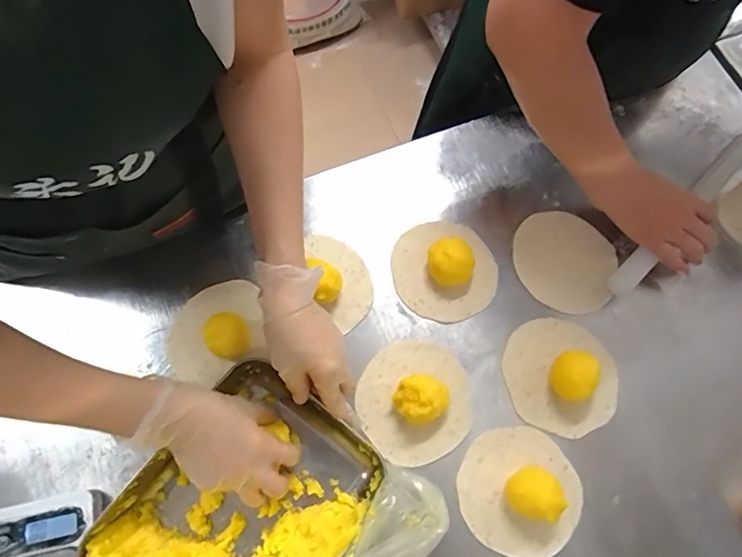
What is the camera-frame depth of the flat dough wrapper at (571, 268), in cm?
59.0
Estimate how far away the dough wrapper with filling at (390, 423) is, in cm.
51.5
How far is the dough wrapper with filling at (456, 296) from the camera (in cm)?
56.7
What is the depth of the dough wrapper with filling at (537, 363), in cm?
52.6
